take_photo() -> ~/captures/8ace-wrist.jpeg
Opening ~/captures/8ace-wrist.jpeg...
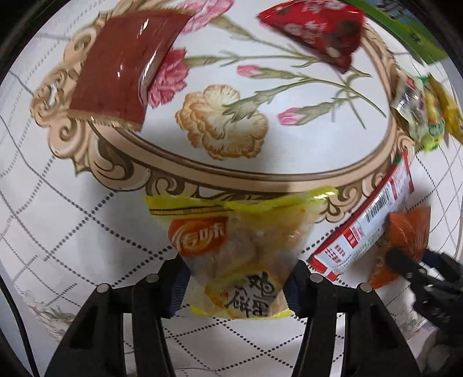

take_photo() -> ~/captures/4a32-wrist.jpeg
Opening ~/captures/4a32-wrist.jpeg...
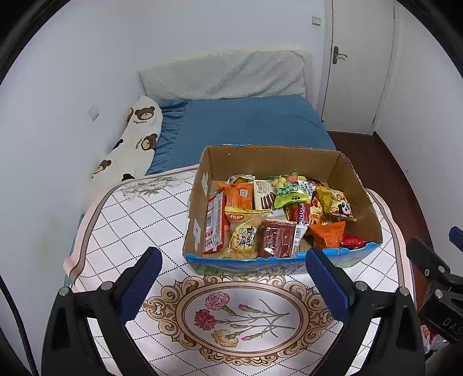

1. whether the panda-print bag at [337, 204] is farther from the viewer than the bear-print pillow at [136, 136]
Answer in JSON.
{"estimate": false}
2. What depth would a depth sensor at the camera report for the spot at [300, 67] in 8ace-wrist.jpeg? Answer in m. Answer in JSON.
{"estimate_m": 0.083}
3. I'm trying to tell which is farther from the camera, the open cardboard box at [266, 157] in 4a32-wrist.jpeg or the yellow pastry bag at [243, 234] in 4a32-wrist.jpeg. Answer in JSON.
{"estimate": "open cardboard box"}
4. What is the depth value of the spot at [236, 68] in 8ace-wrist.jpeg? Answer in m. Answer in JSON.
{"estimate_m": 0.083}
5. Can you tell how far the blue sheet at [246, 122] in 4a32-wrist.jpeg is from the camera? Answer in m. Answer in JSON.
{"estimate_m": 1.162}
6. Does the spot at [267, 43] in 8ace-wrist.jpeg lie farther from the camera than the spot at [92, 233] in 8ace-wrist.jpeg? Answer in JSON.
{"estimate": false}
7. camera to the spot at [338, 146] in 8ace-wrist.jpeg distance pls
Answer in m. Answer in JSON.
{"estimate_m": 0.098}
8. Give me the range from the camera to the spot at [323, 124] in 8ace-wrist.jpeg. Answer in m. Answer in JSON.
{"estimate_m": 0.094}
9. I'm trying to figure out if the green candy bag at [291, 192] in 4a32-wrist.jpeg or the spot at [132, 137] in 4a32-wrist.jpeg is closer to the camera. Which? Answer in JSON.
{"estimate": "green candy bag at [291, 192] in 4a32-wrist.jpeg"}
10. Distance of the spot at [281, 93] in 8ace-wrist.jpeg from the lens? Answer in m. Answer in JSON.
{"estimate_m": 0.089}
